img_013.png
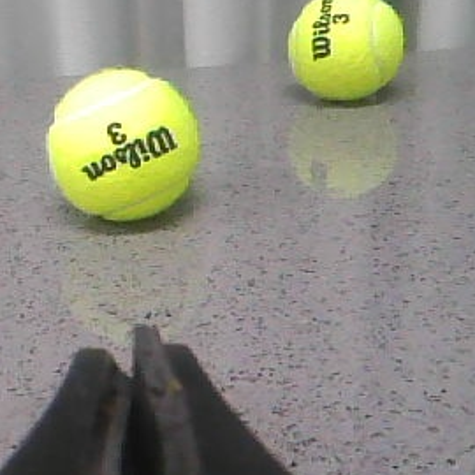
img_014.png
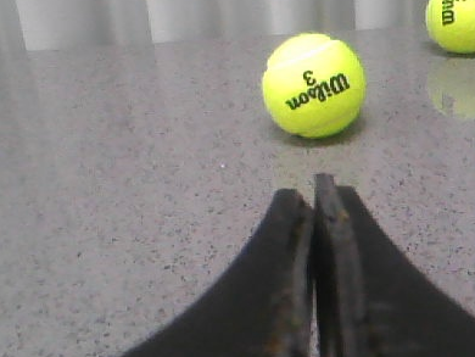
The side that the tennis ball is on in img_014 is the right.
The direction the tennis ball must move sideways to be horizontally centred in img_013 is right.
